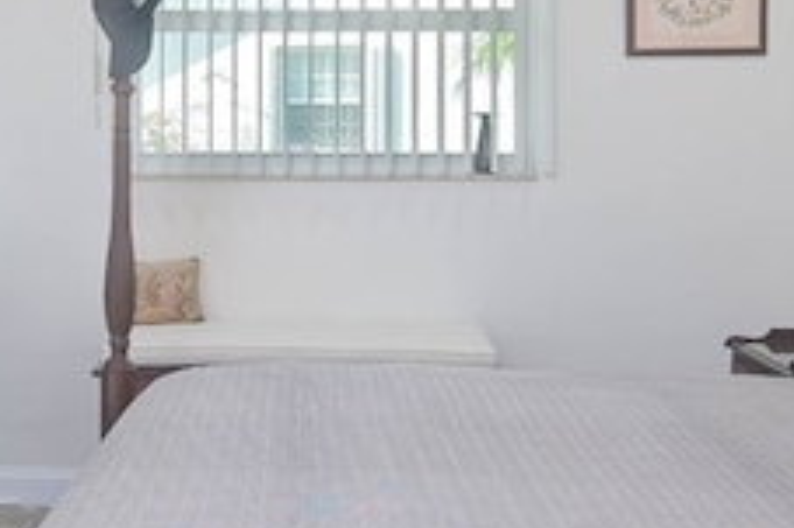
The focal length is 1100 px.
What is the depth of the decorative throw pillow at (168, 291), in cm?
397.9
